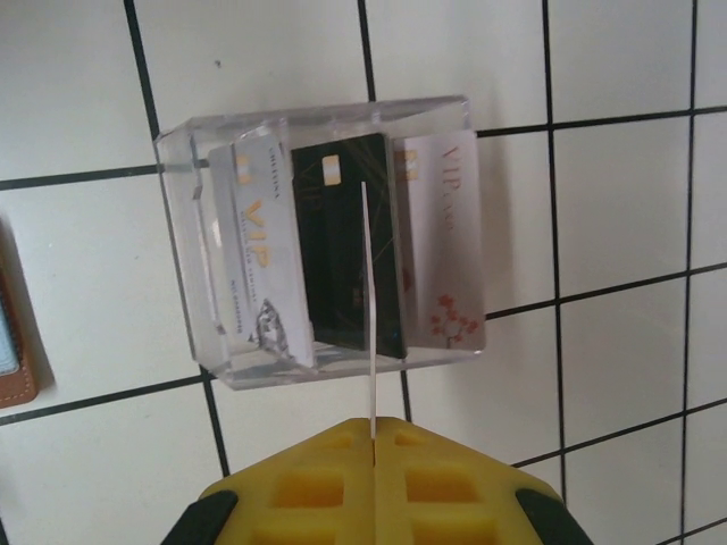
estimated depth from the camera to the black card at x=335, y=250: 18.2 cm
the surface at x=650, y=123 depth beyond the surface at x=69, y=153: 7.6 cm
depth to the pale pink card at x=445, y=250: 17.7 cm
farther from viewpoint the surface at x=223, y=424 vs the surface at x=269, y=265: the surface at x=223, y=424
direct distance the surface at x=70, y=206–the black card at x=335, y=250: 11.6 cm
